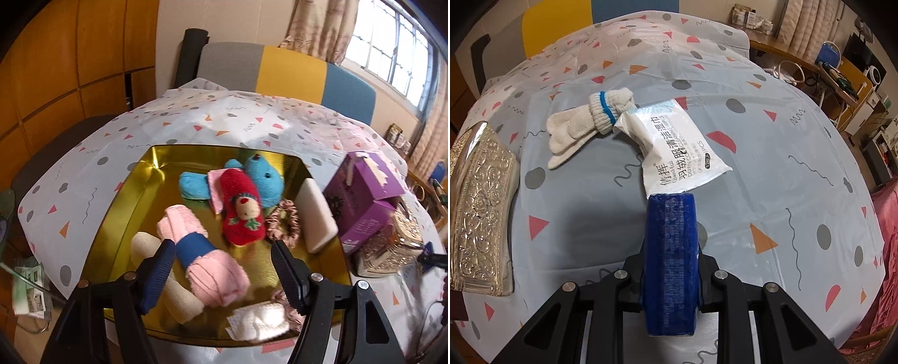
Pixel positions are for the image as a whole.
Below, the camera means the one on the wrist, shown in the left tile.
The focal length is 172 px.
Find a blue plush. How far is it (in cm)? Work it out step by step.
Pixel: (263, 179)
Endpoints: (254, 155), (277, 203)
Apparent size = sqrt((277 - 254)**2 + (203 - 155)**2) = 53 px
Real size ~ 7.6 cm
Depth = focal length * real size / apparent size = 172 * 7.6 / 53 = 24.7 cm
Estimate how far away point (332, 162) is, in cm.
42.0
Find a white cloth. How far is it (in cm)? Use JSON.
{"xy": [260, 321], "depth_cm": 11.6}
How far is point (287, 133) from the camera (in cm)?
51.0
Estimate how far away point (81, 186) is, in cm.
27.3
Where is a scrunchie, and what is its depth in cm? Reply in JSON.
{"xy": [285, 221], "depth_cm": 24.6}
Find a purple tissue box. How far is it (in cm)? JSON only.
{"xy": [367, 201], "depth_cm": 14.8}
